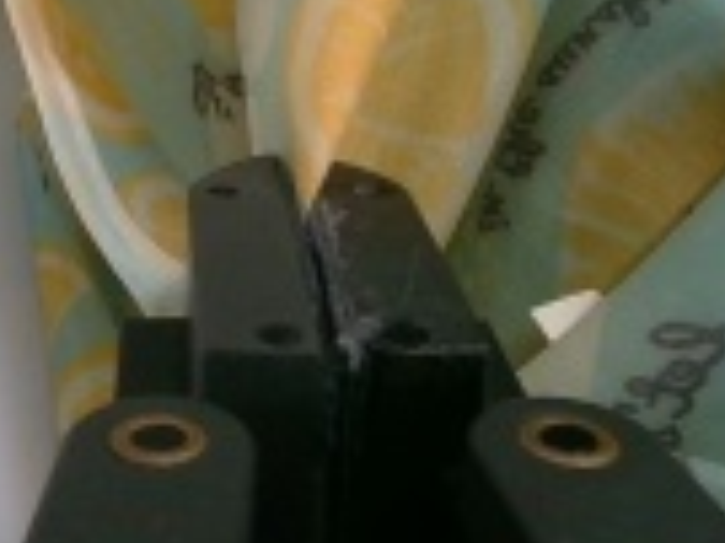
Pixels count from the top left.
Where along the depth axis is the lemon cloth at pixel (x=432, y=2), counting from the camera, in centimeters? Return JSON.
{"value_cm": 11.8}

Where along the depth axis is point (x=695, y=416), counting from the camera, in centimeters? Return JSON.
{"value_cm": 11.2}

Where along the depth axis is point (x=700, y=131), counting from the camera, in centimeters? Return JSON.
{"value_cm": 11.8}

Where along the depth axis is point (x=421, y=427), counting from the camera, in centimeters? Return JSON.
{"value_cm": 8.5}

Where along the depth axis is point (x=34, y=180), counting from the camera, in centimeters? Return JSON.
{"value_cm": 16.7}

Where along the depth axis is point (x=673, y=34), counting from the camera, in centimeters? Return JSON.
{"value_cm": 11.1}

